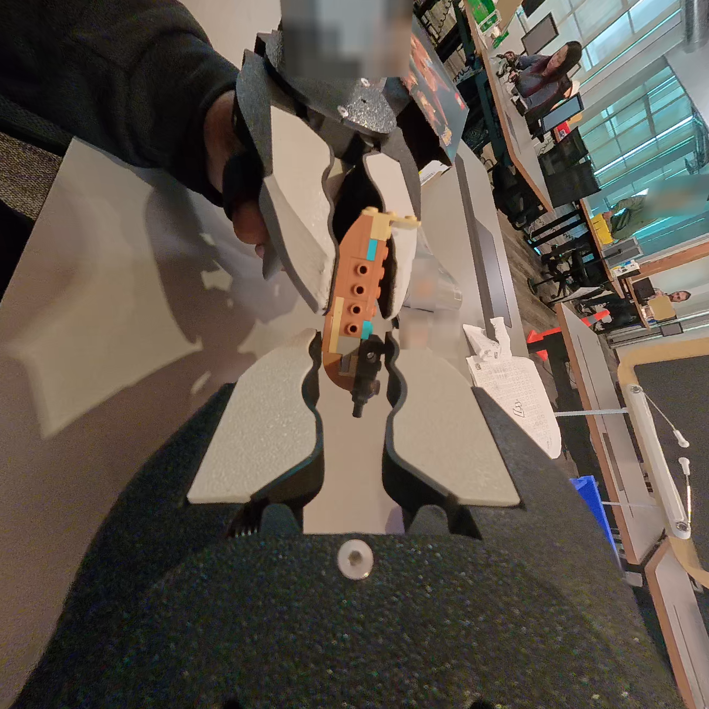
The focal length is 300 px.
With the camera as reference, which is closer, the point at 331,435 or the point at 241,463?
the point at 241,463

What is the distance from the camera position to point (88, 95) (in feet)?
0.599

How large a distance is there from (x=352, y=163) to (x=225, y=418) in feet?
0.510

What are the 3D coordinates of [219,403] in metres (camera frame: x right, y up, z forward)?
(-0.039, -0.014, 0.086)

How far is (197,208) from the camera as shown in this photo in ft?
0.799

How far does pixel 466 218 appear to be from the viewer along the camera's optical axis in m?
0.644

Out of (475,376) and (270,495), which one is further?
(475,376)

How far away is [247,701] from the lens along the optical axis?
0.120 ft

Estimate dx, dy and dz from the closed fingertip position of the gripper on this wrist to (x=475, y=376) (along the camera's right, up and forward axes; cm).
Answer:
(18.7, -4.4, 31.7)

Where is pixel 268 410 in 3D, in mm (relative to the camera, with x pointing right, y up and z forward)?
(-24, -16, 84)

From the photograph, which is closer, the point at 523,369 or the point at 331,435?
the point at 331,435

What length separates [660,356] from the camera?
0.482 meters

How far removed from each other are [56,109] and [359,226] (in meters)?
0.229

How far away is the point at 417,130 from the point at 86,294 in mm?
549

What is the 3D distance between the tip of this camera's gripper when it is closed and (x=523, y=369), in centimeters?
48.2

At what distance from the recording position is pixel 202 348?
215 millimetres

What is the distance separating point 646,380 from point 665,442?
0.097m

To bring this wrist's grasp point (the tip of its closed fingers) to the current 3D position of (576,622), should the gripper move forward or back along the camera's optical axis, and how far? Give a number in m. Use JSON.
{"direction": "back", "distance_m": 0.101}

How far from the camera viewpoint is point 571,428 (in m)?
1.595

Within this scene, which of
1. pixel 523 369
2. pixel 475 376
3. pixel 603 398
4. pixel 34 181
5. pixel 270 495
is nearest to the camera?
pixel 270 495

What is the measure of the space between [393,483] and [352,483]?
0.211m

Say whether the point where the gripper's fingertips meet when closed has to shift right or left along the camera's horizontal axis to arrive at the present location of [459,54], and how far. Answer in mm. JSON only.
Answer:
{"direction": "right", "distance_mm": 1442}

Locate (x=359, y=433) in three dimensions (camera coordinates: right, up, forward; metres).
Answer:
(0.004, -0.076, 0.288)

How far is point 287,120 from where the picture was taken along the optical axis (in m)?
0.130

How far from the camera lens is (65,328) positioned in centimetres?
17.0

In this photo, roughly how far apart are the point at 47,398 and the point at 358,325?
0.560ft

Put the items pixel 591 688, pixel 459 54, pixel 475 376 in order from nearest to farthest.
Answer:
pixel 591 688 → pixel 475 376 → pixel 459 54
